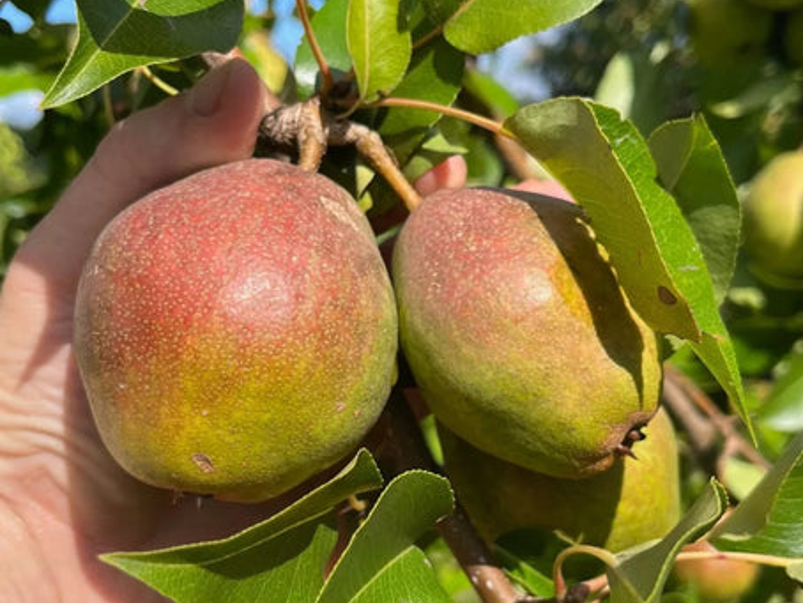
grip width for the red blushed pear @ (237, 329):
71 millimeters
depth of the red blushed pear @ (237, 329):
322 millimeters
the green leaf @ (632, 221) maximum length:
77 millimeters
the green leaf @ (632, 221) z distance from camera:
324 millimeters
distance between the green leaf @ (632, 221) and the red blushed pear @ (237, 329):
83 millimeters
